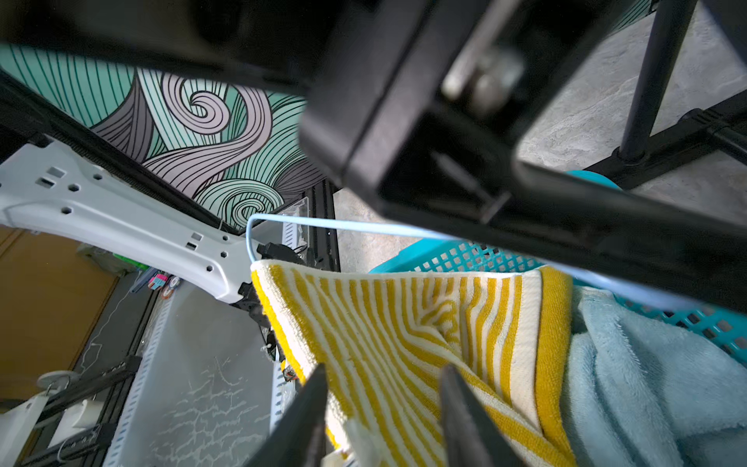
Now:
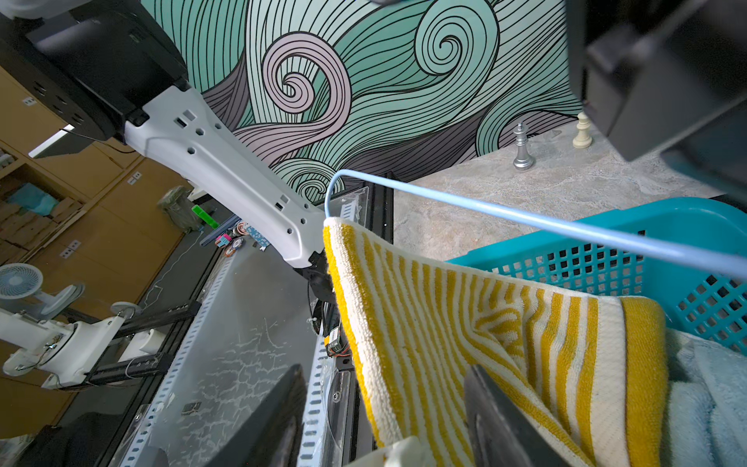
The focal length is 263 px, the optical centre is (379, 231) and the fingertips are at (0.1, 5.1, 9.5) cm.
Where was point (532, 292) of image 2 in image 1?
[469, 281]
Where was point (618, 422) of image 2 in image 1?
[528, 383]
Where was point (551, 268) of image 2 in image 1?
[473, 252]
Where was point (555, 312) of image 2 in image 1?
[491, 295]
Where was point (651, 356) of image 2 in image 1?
[559, 317]
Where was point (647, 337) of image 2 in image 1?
[557, 301]
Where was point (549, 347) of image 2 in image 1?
[481, 328]
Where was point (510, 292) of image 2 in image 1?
[450, 286]
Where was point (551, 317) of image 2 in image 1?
[487, 301]
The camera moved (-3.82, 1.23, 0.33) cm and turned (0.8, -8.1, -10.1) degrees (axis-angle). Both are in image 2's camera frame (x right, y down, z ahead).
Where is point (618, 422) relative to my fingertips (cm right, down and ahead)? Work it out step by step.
Same point in image 1: (528, 383)
Lens distortion: small
With the camera's turn undone = (528, 383) rotated by (-0.8, 8.1, 10.1) degrees = (550, 432)
Shift in x = 550 - 618 = -68 px
Pixels from centre = 550 - 379 = 171 px
Depth = (focal length * move right - pixels from centre * move ahead) / shift = (263 * (-3.82) - 171 * 0.33) / (-68) = (-1004.66 - 56.43) / (-68) = -1061.09 / (-68) = 15.6 cm
Right of the camera ~ 14.2 cm
Down from the camera ~ 10.6 cm
From the fingertips = (right, down, depth) - fingertips = (14.2, 10.6, 15.6) - (0.1, 5.1, 9.5) = (14.1, 5.5, 6.1) cm
Would the fingertips close on that exact spot? no
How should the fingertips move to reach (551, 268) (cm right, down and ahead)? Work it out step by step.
Same point in image 1: (473, 252)
Lens distortion: small
With the camera's turn undone = (473, 252) rotated by (-0.8, 8.1, 10.1) degrees = (512, 278)
Shift in x = 512 - 551 = -39 px
Pixels from centre = 512 - 379 = 133 px
Depth = (focal length * move right - pixels from centre * move ahead) / shift = (263 * (-3.82) - 133 * 0.33) / (-39) = (-1004.66 - 43.89) / (-39) = -1048.55 / (-39) = 26.9 cm
Right of the camera ~ 17.5 cm
Down from the camera ~ 3.5 cm
From the fingertips = (right, down, depth) - fingertips = (17.5, 3.5, 26.9) - (0.1, 5.1, 9.5) = (17.4, -1.6, 17.4) cm
Would the fingertips close on that exact spot? no
